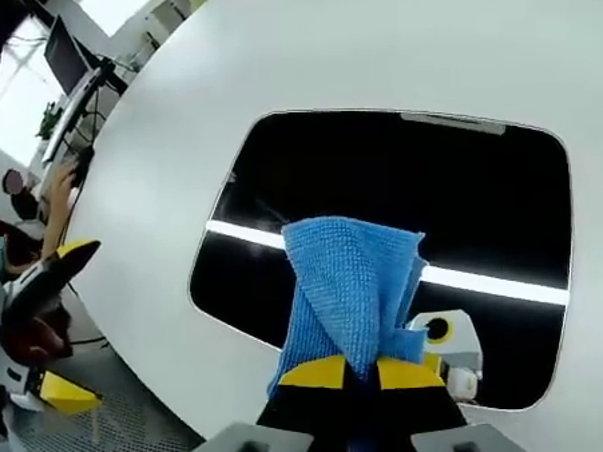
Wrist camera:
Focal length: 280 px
I want to know how far the surface at 284,44 is from the camera. Round it. Don't use digits.
Answer:
twenty-eight centimetres
I want to know how far the blue cleaning cloth seen at 350,288 is from the camera. Round it. Don't use digits.
Answer:
eleven centimetres
I want to know how far the surface at 534,100 is from the camera. Round it. Don't use digits.
Answer:
thirteen centimetres
